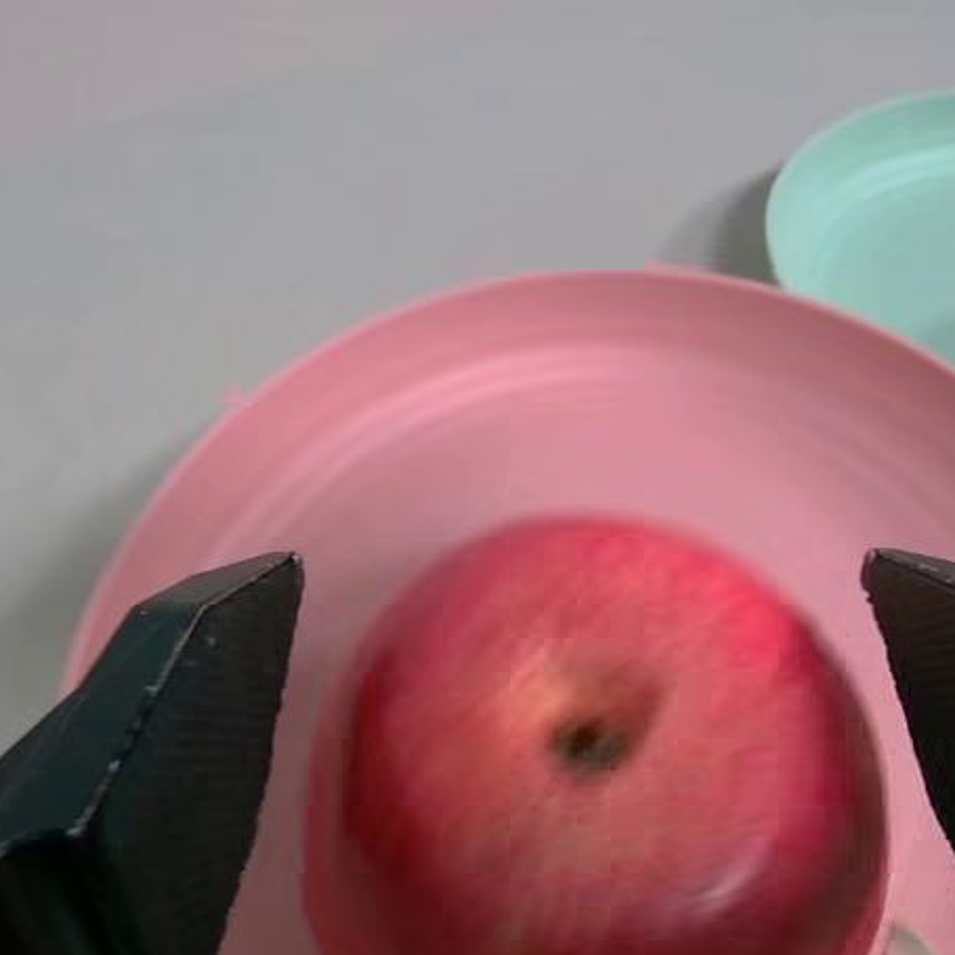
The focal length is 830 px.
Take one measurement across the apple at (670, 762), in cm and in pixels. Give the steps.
Actual span: about 6.3 cm
Endpoints: (343, 762), (876, 762)
Span in the image = 876 - 343 = 533 px
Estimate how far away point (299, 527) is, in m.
0.19
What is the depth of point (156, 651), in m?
0.07
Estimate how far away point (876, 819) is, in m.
0.10
